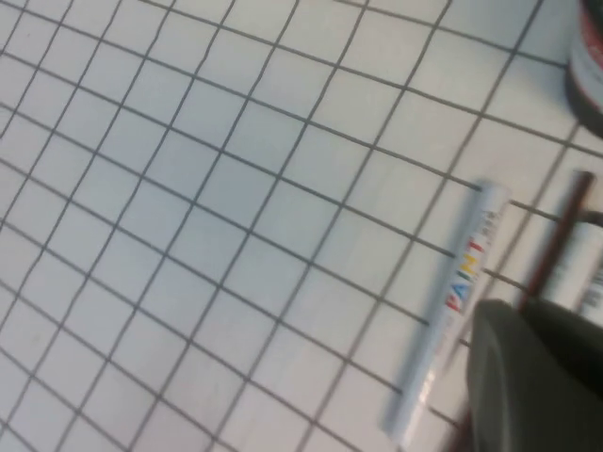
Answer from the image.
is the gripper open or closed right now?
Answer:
i can't tell for sure, since only a dark, blurry part at the bottom right is in view.
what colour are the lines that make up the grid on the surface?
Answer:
the grid lines are dark grey.
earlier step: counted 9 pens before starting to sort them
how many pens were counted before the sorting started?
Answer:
9 pens were counted before the sorting started.
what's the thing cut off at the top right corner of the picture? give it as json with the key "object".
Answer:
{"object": "rounded object with a dark top and a pale lower part"}
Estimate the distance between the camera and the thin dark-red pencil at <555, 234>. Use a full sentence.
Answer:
The thin dark-red pencil at <555, 234> lies at roughly 0.291 meters from the camera.
